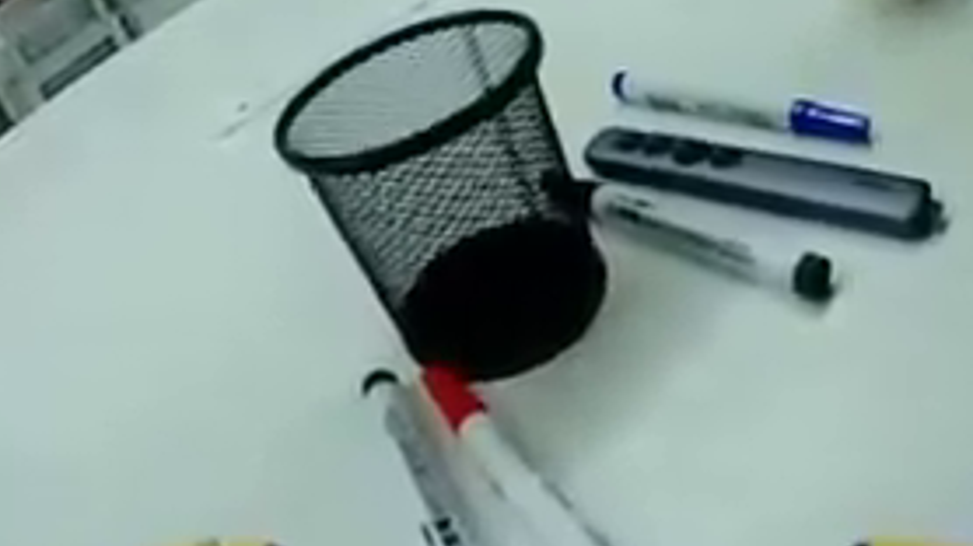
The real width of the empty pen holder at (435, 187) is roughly 7.3 cm.
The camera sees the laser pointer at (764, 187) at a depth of 26.8 cm.
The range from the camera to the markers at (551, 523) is 18.2 cm.
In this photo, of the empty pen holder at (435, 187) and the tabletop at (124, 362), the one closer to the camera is the empty pen holder.
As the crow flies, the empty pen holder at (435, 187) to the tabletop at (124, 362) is 23.9 cm.
